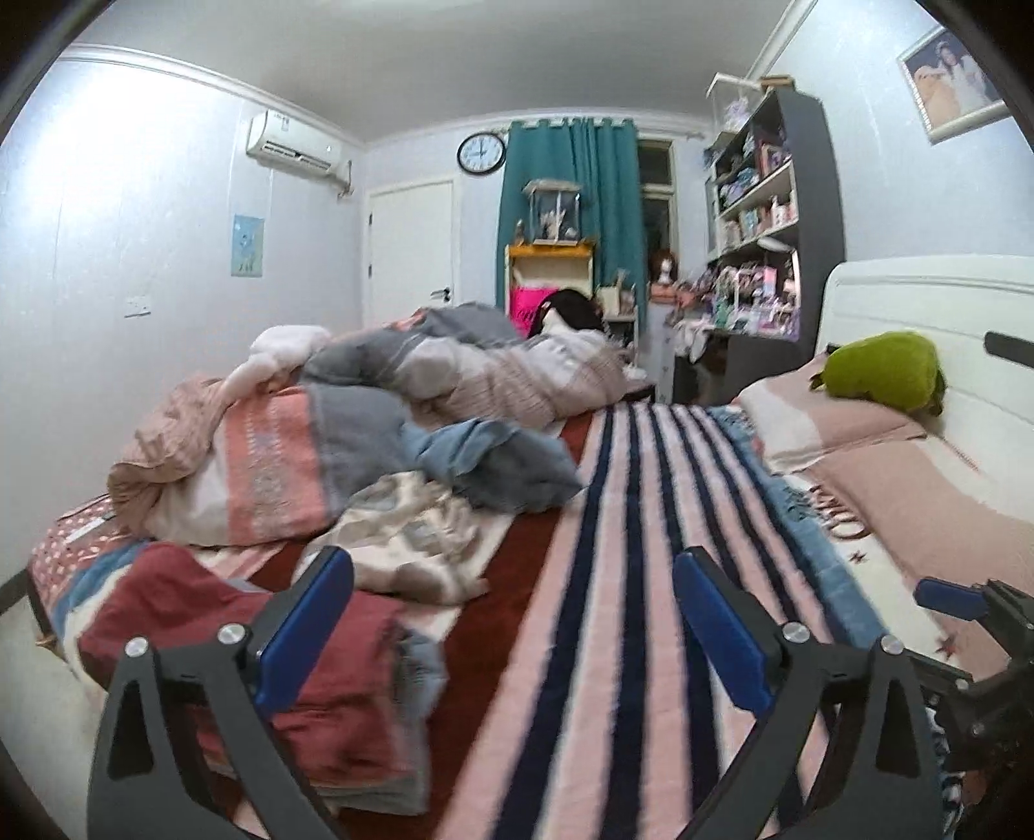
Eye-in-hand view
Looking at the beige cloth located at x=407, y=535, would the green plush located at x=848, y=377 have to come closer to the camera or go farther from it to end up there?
closer
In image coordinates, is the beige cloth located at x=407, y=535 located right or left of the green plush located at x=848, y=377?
left
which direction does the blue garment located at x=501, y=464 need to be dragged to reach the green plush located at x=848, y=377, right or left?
right
